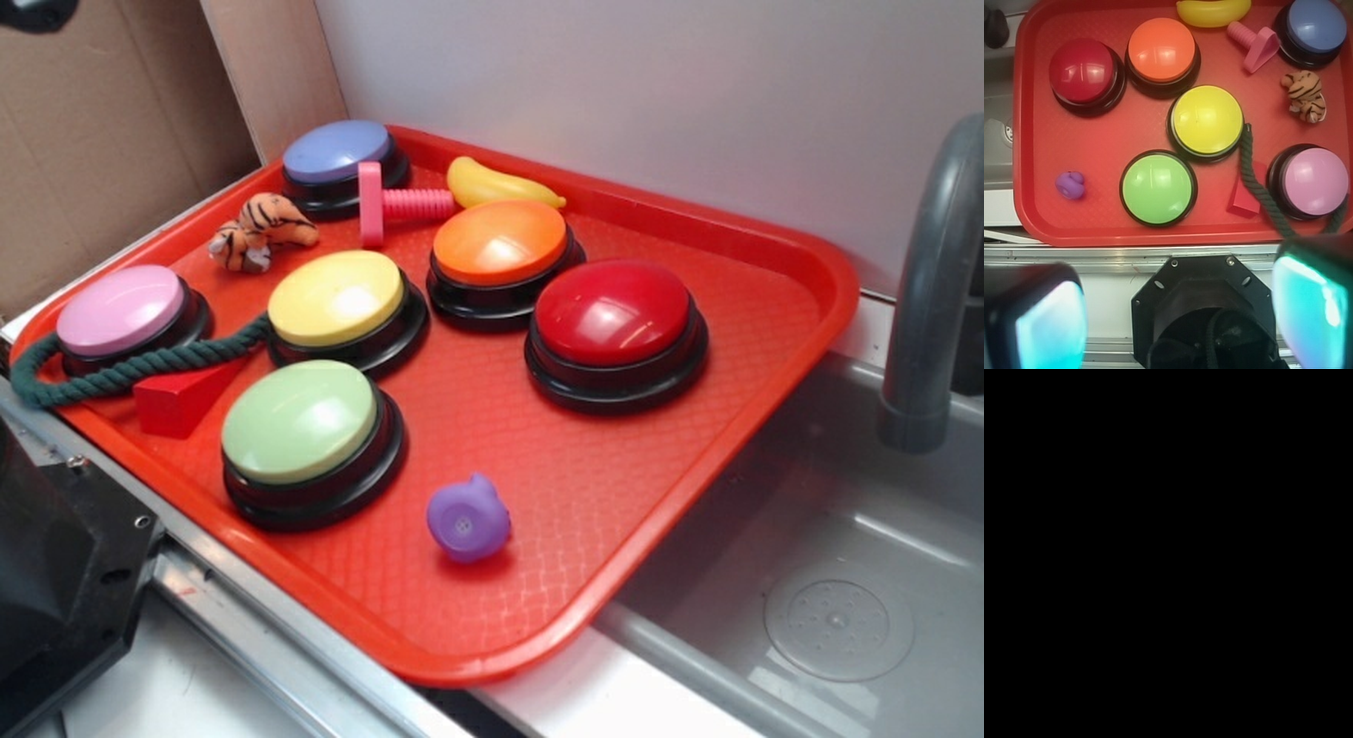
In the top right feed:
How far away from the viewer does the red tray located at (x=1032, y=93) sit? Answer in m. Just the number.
0.316
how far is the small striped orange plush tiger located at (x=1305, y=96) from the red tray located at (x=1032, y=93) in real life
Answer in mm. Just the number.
327
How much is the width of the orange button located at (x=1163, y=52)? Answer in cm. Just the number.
7.7
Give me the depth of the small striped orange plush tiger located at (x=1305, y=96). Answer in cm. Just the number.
25.8
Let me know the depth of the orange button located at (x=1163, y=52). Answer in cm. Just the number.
27.2
